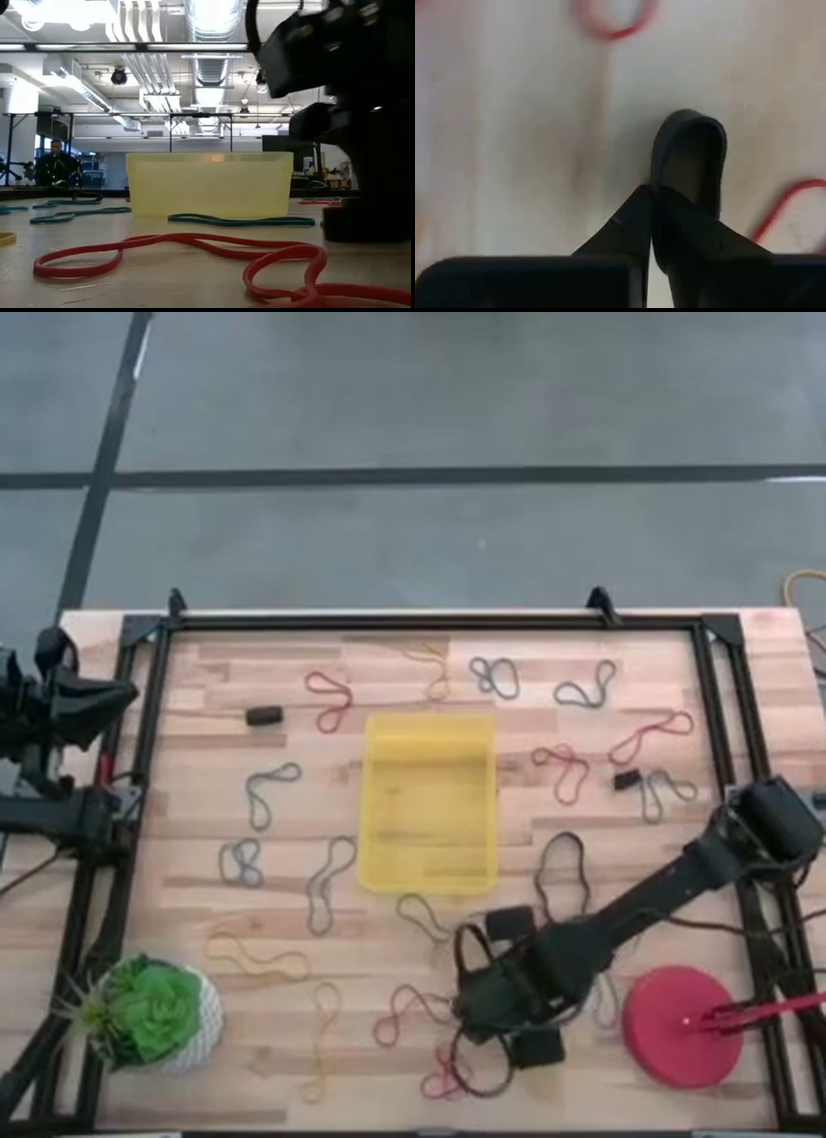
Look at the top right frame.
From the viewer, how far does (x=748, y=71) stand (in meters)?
0.093

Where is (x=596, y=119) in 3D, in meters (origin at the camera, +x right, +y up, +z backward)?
(-0.008, 0.012, -0.098)

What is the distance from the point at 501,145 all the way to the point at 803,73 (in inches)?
4.29

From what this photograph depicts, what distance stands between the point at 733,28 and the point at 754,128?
0.035 metres

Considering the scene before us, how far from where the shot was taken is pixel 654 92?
96mm

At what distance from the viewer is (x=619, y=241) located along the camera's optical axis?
0.212 feet

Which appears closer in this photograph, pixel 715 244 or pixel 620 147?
pixel 715 244

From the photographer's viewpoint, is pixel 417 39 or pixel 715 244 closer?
pixel 715 244

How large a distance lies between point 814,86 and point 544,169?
100 mm

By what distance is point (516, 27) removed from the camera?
91mm

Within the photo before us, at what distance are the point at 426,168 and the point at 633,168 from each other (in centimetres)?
7.5

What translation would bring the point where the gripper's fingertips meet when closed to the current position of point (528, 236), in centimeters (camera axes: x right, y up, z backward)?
(-5.1, -1.4, -0.1)

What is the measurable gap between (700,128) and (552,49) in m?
0.057

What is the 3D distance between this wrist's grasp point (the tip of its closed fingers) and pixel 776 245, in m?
0.051

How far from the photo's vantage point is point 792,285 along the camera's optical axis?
3.5 cm

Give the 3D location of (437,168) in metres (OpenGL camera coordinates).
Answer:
(-0.067, -0.005, -0.103)

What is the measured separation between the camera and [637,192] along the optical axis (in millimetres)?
99

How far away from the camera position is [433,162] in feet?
0.338

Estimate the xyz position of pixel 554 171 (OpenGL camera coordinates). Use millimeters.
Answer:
(-24, -6, -103)

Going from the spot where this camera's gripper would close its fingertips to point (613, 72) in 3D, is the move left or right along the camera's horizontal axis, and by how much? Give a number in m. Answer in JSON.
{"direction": "left", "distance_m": 0.018}

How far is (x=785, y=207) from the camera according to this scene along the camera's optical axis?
10.5 centimetres

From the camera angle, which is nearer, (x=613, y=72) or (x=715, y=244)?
(x=715, y=244)

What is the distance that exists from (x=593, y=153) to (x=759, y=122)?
61 millimetres

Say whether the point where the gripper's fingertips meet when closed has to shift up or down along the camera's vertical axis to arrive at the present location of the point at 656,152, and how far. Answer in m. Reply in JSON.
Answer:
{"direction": "up", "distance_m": 0.019}

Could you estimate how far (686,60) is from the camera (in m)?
0.093
